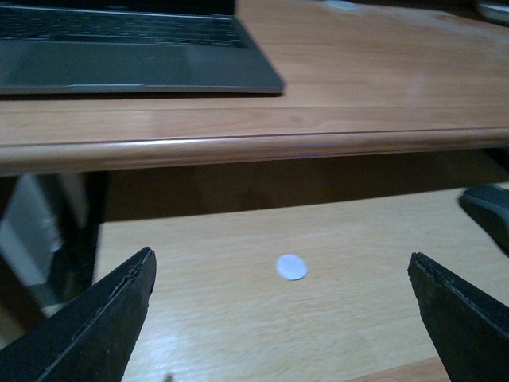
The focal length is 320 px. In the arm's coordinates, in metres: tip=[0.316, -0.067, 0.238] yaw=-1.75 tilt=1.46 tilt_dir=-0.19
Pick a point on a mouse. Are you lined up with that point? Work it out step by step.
Mouse: at (489, 213)
Where the gripper would land if lowered straight down: below the image
Error right in the image: about 0.248 m
Error up in the image: about 0.182 m
Image right, in the arm's axes = (cos(yaw), sin(yaw)) = (cos(-1.75), sin(-1.75)) = (-0.178, -0.984)
Image up, in the arm's axes = (-sin(yaw), cos(yaw)) = (0.984, -0.178)
Move = error right * image right + error up * image up = 0.248 * (-0.178, -0.984) + 0.182 * (0.984, -0.178) = (0.135, -0.276) m
New position = tip + move = (0.316, -0.067) + (0.135, -0.276) = (0.451, -0.343) m
Length of the move = sqrt(0.135^2 + (-0.276)^2) = 0.307 m
Lined up (within 0.02 m)? 0.307 >= 0.02, so no
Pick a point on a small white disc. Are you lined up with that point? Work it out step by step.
Small white disc: at (292, 268)
Where the gripper would land if lowered straight down: below the image
Error right in the image: about 0.035 m
Error up in the image: about 0.107 m
Image right, in the arm's axes = (cos(yaw), sin(yaw)) = (cos(-1.75), sin(-1.75)) = (-0.178, -0.984)
Image up, in the arm's axes = (-sin(yaw), cos(yaw)) = (0.984, -0.178)
Move = error right * image right + error up * image up = 0.035 * (-0.178, -0.984) + 0.107 * (0.984, -0.178) = (0.099, -0.053) m
New position = tip + move = (0.316, -0.067) + (0.099, -0.053) = (0.415, -0.120) m
Length of the move = sqrt(0.099^2 + (-0.053)^2) = 0.112 m
Lined up (within 0.02 m)? 0.112 >= 0.02, so no
